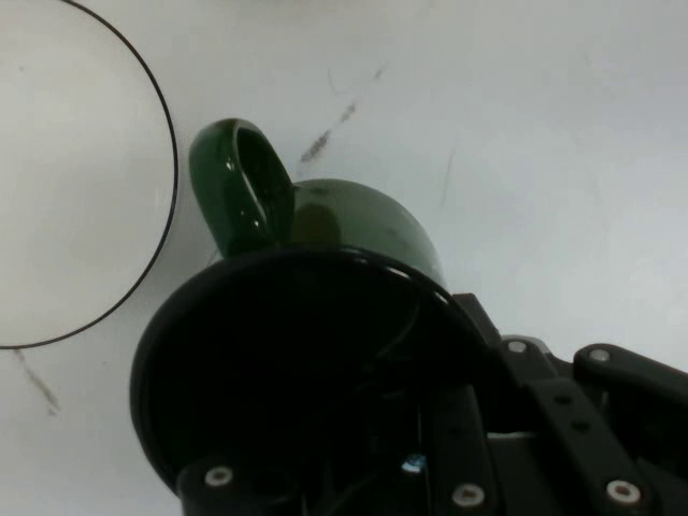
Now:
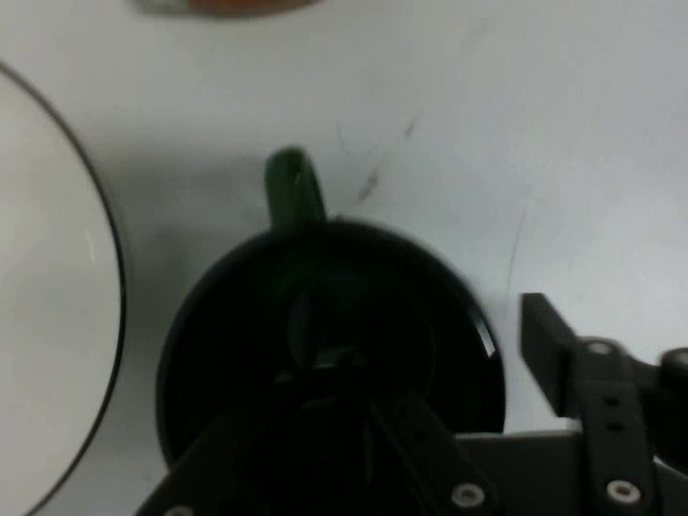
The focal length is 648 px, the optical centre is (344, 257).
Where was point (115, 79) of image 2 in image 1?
[176, 32]
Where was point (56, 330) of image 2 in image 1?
[129, 204]
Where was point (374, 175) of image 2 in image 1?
[352, 104]
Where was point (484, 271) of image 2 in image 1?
[426, 176]
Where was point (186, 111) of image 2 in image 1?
[223, 56]
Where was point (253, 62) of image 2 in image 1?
[271, 23]
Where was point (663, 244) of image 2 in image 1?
[554, 161]
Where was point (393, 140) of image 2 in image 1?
[367, 80]
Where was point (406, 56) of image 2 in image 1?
[378, 21]
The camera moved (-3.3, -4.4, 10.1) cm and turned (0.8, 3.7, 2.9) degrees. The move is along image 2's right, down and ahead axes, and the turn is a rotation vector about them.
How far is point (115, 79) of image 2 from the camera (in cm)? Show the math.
Match in image 1: (176, 32)
Lens distortion: small
Corrected for the turn = (176, 32) rotated by (-0.8, -3.7, -2.9) degrees = (120, 48)
Disparity in y = 48 - 79 = -31 px
Pixels from centre = 48 - 257 = -209 px
Depth = (focal length × move down - pixels from centre × move ahead) / disparity = (648 × (-4.4) - (-209) × 10.1) / (-31) = (-2851.2 - (-2110.9)) / (-31) = -740.3 / (-31) = 23.9 cm
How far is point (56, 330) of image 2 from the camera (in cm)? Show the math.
Match in image 1: (129, 204)
Lens distortion: small
Corrected for the turn = (129, 204) rotated by (-0.8, -3.7, -2.9) degrees = (79, 224)
Disparity in y = 224 - 330 = -106 px
Pixels from centre = 224 - 257 = -33 px
Depth = (focal length × move down - pixels from centre × move ahead) / disparity = (648 × (-4.4) - (-33) × 10.1) / (-106) = (-2851.2 - (-333.3)) / (-106) = -2517.9 / (-106) = 23.8 cm
